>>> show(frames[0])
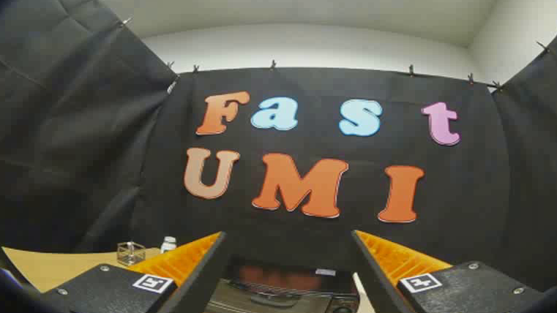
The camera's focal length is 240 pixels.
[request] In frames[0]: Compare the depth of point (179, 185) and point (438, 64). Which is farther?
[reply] point (438, 64)
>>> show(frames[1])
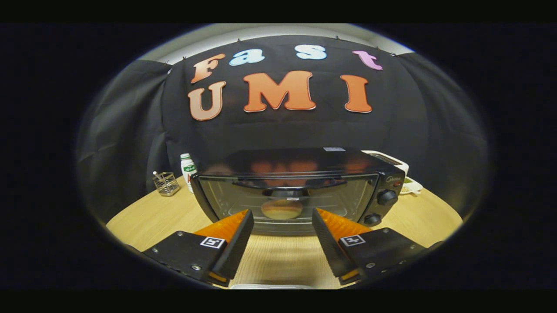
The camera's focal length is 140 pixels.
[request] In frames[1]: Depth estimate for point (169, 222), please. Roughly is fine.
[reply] 11 inches
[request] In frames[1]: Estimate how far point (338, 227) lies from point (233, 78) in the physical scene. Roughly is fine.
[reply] 34 inches
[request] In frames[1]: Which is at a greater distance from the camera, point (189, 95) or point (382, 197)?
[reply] point (189, 95)
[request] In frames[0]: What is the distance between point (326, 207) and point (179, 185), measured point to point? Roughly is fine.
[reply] 28 inches
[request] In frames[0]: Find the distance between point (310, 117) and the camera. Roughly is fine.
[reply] 41 inches
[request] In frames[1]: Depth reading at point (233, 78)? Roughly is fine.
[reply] 25 inches
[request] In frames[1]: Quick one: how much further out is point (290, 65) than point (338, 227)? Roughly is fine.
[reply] 19 inches
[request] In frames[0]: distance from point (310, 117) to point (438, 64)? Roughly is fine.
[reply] 69 inches
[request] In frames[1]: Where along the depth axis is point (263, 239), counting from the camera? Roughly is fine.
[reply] 10 inches
